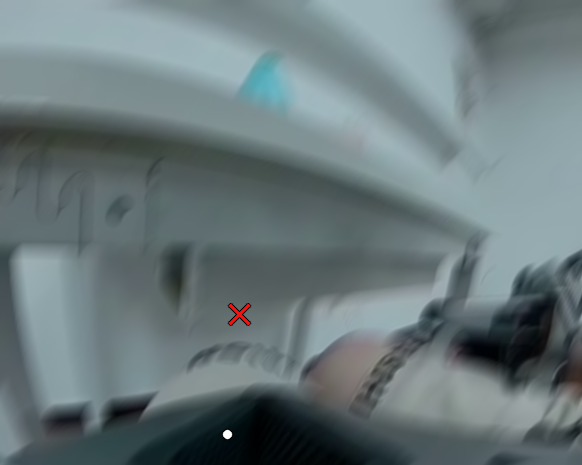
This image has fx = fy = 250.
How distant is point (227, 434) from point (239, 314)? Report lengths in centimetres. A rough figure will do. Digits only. 80
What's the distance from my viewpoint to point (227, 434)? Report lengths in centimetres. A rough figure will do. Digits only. 7
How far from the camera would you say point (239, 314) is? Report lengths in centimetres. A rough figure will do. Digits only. 83
